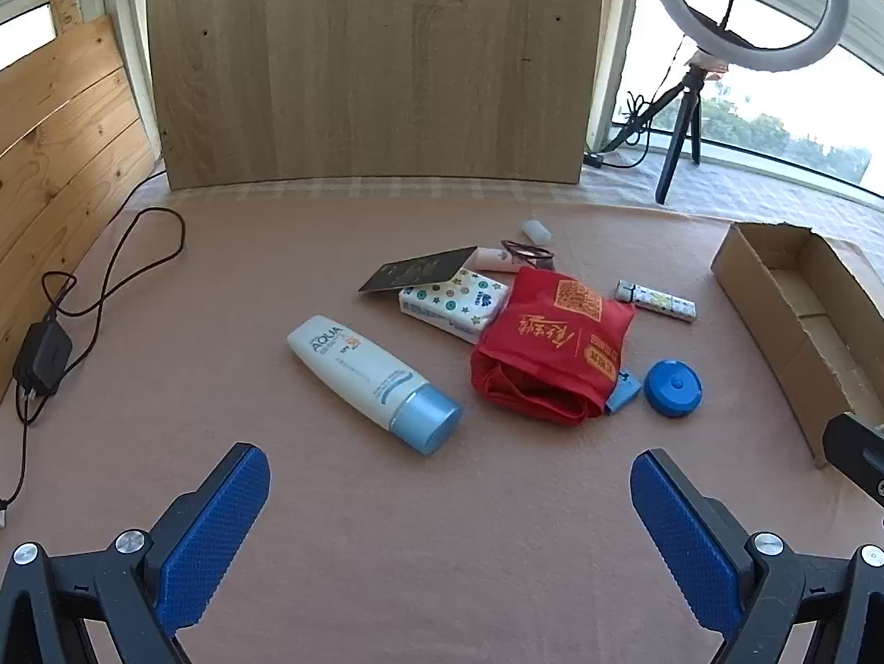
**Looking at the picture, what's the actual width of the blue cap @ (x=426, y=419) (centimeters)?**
3.7cm

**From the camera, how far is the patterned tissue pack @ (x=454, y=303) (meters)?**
0.342m

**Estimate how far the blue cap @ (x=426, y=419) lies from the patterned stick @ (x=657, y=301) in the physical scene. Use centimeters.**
24.8cm

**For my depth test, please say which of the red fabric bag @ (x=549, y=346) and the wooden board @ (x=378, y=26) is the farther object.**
the wooden board

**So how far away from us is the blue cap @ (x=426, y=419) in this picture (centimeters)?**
27.4cm

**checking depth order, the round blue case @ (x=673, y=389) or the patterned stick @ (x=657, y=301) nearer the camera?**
the round blue case

